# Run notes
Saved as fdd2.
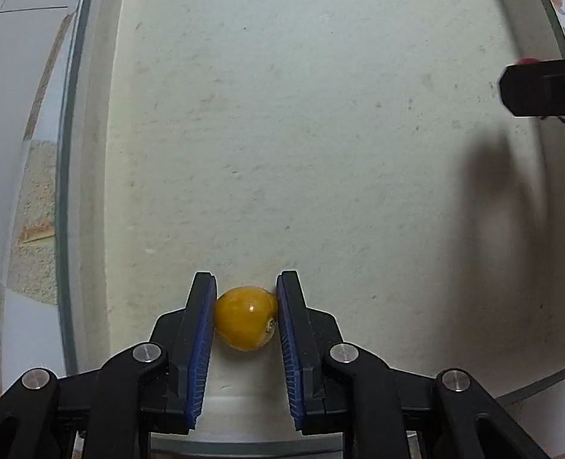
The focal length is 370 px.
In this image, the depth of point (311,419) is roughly 6.8 centimeters.
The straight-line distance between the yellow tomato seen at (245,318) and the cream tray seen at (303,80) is 9.1 centimeters.
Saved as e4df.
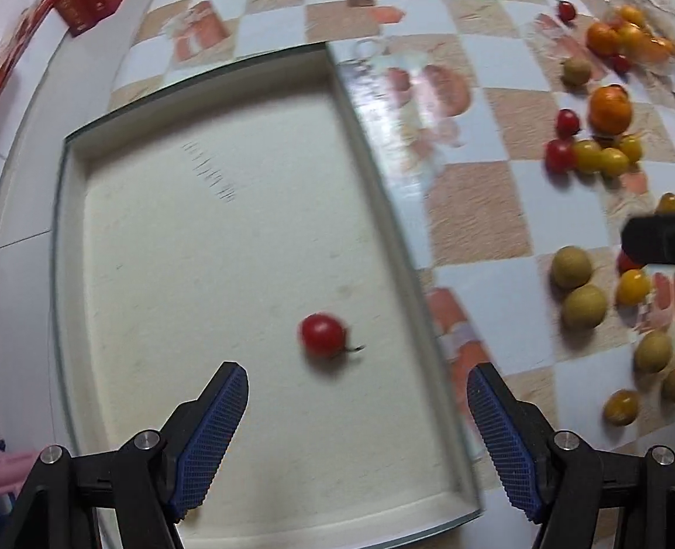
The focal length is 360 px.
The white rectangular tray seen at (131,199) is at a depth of 22.0 centimeters.
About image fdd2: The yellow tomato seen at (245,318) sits 11.2 centimeters from the camera.
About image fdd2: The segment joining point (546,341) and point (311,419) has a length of 15.1 centimeters.
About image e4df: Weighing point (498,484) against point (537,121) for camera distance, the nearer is point (498,484).
